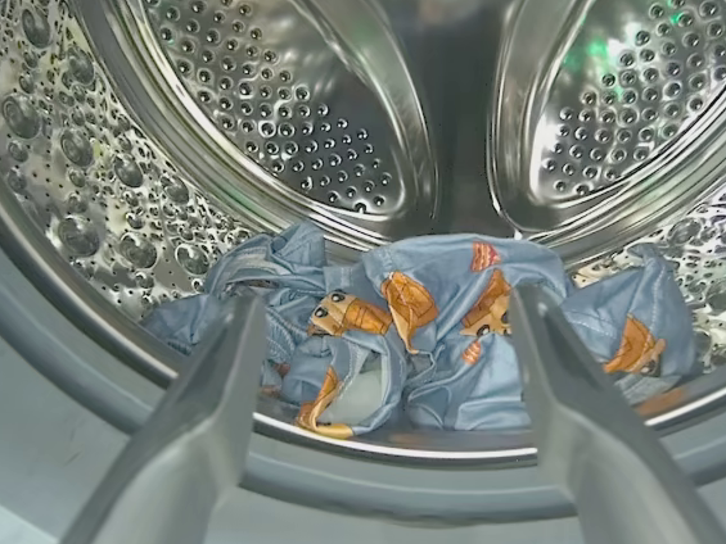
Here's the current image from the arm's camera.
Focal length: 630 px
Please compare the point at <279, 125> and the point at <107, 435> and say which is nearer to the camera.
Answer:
point at <107, 435>
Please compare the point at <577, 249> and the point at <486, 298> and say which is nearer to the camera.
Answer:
point at <486, 298>
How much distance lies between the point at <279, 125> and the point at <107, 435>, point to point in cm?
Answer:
32.0
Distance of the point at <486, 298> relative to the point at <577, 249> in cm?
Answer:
16.9
